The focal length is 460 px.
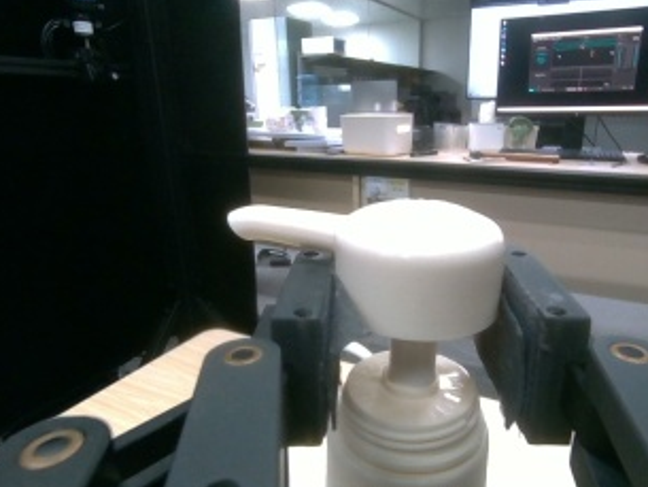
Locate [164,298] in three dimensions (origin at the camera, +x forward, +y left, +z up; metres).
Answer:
(1.670, 0.550, -0.193)

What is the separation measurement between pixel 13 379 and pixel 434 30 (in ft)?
13.577

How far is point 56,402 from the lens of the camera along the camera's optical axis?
1458 mm

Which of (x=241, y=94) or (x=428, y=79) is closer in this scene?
(x=241, y=94)

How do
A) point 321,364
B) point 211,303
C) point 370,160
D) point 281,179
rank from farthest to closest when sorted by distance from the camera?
1. point 281,179
2. point 211,303
3. point 370,160
4. point 321,364

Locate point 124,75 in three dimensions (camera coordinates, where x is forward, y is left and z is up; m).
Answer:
(1.364, 0.560, 0.475)

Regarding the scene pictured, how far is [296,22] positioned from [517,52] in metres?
3.379

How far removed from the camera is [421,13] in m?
4.218

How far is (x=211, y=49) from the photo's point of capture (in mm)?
1397

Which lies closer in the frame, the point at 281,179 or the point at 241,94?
the point at 241,94

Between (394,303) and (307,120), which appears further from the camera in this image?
(307,120)

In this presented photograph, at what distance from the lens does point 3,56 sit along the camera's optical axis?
1.140m

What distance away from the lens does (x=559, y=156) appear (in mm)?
1596

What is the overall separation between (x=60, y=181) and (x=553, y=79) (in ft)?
5.528

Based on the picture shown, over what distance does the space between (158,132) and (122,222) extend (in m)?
0.315

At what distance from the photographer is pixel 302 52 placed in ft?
15.170

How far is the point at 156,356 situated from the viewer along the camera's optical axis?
5.135 feet

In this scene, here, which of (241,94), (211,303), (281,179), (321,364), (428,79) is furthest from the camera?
(428,79)

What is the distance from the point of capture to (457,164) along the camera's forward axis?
108.8cm

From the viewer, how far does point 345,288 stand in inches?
3.56

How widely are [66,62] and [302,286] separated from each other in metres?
1.419

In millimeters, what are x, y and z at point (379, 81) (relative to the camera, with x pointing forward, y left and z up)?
(4464, -544, 1570)

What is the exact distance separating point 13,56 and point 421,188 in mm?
1219
